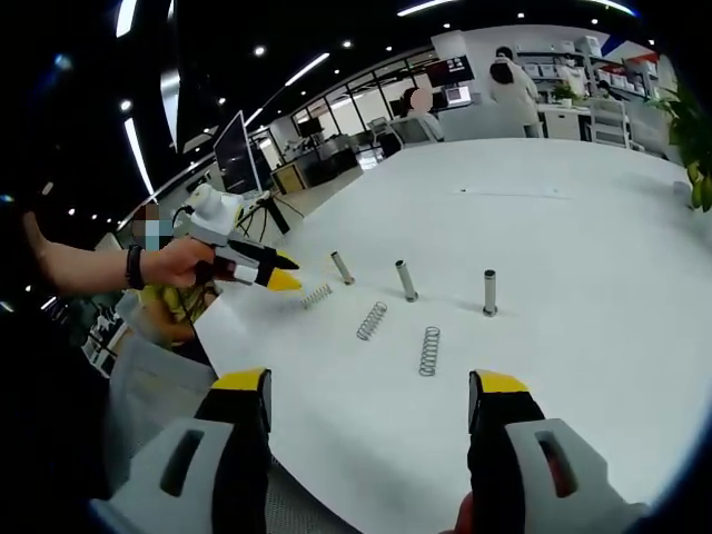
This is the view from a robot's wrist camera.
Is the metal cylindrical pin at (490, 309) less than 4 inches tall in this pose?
yes
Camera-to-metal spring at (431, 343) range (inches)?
9.4
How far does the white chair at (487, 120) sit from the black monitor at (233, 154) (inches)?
44.1
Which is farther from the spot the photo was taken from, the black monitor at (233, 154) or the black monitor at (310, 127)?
black monitor at (310, 127)
